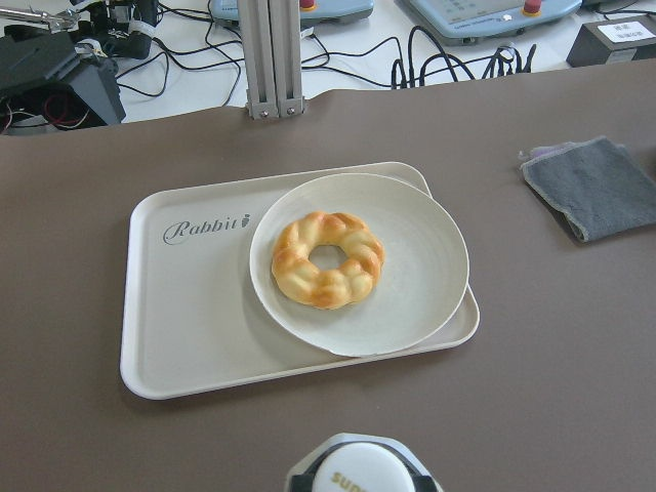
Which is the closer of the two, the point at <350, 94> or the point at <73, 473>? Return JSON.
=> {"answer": "point at <73, 473>"}
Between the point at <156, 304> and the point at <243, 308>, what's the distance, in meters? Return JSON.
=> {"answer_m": 0.080}
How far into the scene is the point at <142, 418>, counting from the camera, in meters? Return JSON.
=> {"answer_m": 0.379}
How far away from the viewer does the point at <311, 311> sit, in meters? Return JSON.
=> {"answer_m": 0.428}
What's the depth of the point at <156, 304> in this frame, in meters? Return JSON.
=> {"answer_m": 0.437}
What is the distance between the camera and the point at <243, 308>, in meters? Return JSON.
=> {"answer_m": 0.436}
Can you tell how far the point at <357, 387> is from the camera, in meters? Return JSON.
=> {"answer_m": 0.396}
